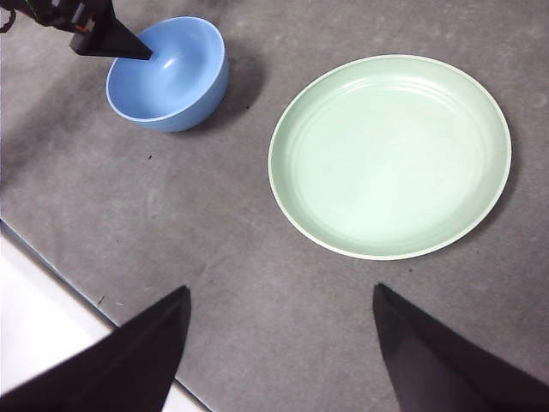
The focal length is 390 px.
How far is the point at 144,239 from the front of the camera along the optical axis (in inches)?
15.36

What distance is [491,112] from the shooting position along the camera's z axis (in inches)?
12.69

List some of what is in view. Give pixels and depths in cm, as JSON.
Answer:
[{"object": "white floor strip", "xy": [43, 318], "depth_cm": 38.3}]

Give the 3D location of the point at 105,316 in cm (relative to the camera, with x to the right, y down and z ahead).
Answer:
(-16.7, 10.6, 36.9)

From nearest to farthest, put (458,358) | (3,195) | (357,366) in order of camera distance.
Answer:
(458,358) < (357,366) < (3,195)

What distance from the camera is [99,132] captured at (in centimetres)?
46.8

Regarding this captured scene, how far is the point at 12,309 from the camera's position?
396 millimetres

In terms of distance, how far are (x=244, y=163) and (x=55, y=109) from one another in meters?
0.291

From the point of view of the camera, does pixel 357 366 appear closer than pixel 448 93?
Yes

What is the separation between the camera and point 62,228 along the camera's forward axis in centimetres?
42.3

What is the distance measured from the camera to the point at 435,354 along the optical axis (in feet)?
0.268

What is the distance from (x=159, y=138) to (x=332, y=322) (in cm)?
27.8

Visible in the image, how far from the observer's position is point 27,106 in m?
0.525

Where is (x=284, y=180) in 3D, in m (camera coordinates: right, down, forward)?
(0.003, -0.022, 0.357)

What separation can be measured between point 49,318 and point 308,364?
0.260 metres

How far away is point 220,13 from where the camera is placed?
1.636 feet

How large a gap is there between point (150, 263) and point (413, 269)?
242 mm
